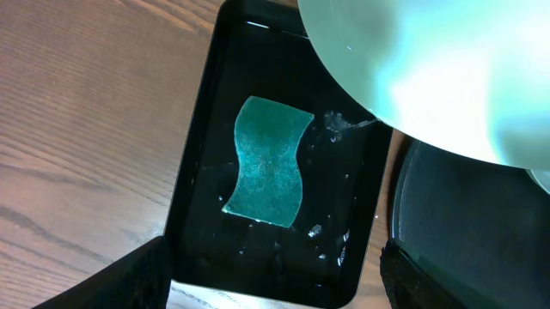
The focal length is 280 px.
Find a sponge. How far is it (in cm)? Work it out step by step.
Pixel: (268, 163)
Opposite edges: (259, 220), (277, 102)
Apparent size = √((277 − 259)² + (220 − 102)²) = 119 px
Physical size ≈ 12.4 cm
Distance from the camera = focal length × physical size ÷ apparent size = 280 × 12.4 ÷ 119 = 29.2 cm
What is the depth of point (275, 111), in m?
0.292
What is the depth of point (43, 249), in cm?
27.0
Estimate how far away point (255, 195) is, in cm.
28.5
